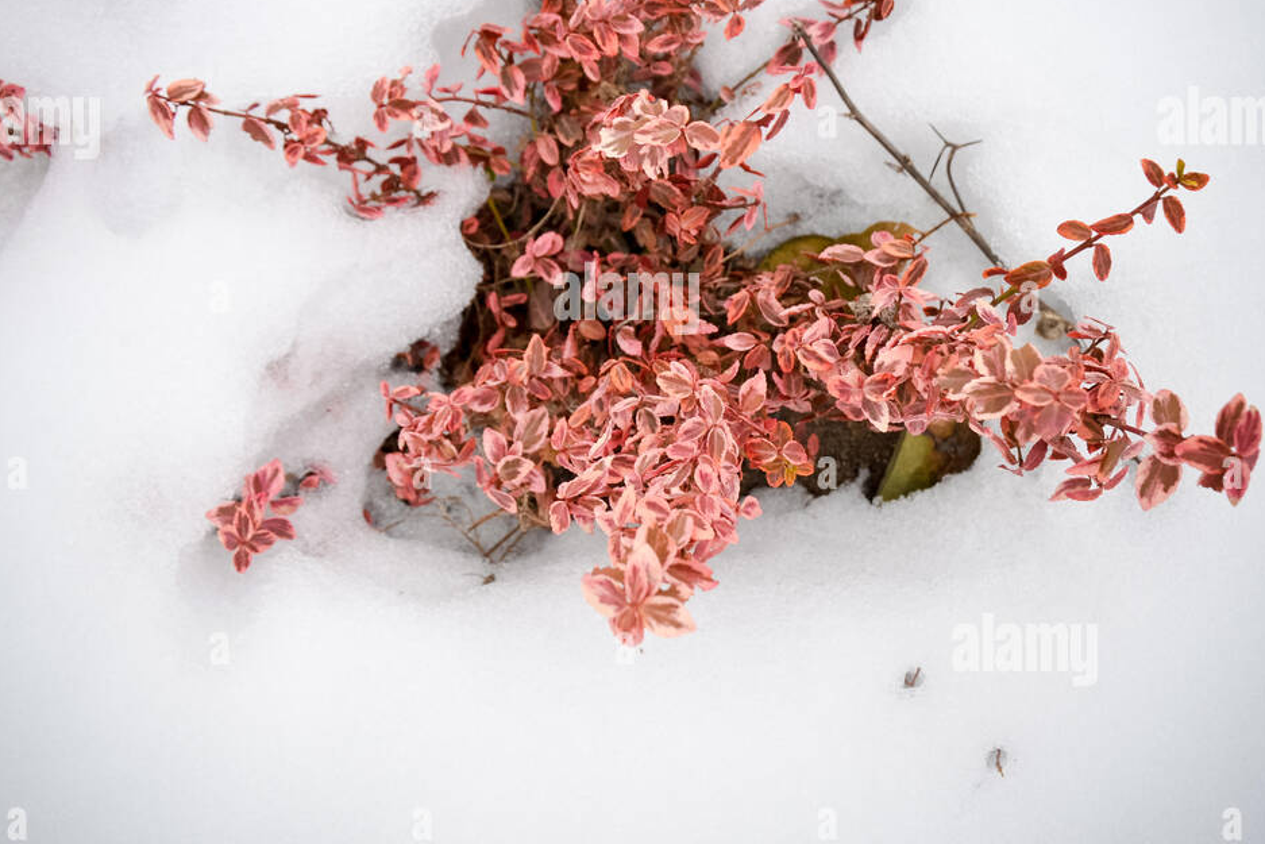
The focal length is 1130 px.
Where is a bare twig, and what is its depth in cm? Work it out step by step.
Position in the image: (907, 168)
Opposite edges: (799, 24), (1063, 330)
Span in pixels = √((1063 - 799)² + (330 - 24)²) = 404 px
Actual span ≈ 15.6 cm
Depth = focal length × actual span / span in pixels = 1130 × 15.6 / 404 = 43.6 cm
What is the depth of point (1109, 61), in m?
0.45
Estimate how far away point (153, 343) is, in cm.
44.9
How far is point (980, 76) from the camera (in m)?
0.45
